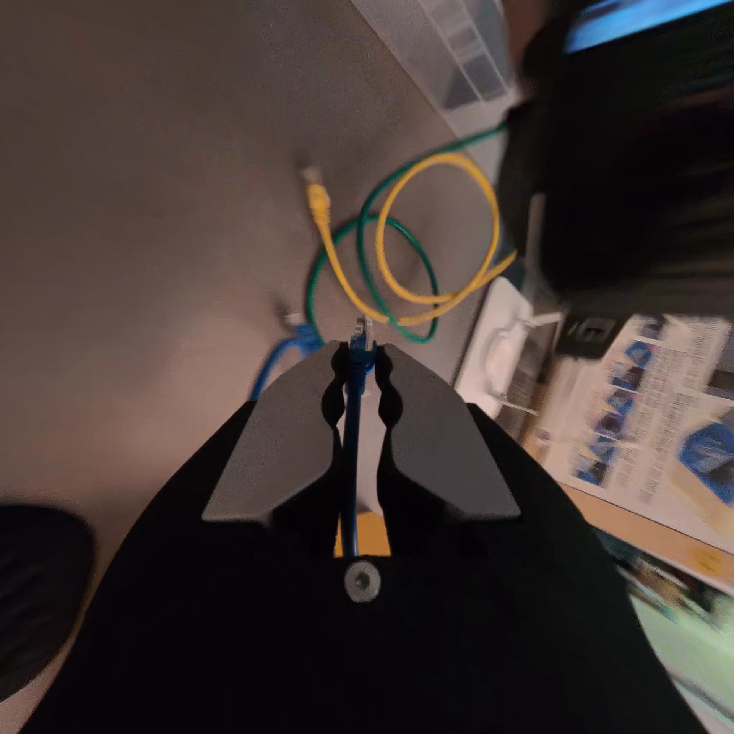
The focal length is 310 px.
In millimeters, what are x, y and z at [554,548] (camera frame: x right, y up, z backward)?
(35, -34, -58)

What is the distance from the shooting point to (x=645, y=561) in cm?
404.2

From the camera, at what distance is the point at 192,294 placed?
21.5cm

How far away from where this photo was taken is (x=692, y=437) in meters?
0.32

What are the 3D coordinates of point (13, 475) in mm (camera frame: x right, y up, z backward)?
(-204, -63, -178)

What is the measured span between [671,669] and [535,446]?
4.21 meters

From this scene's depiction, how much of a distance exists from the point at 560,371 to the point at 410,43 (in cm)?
35.2

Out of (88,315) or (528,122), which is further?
(88,315)

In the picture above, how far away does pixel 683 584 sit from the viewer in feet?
12.86

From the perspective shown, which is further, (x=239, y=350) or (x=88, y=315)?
(x=239, y=350)

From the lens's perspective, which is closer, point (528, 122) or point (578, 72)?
point (578, 72)

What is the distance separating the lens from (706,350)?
32.4 cm

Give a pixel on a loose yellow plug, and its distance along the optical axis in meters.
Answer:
[319, 198], 0.245 meters

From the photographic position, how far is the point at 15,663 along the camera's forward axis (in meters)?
0.18

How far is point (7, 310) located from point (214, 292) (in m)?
0.10

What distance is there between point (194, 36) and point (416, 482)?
27.6 centimetres

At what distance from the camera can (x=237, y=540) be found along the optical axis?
0.197 feet

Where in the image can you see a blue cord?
(353, 437)

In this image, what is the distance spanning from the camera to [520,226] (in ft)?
0.47
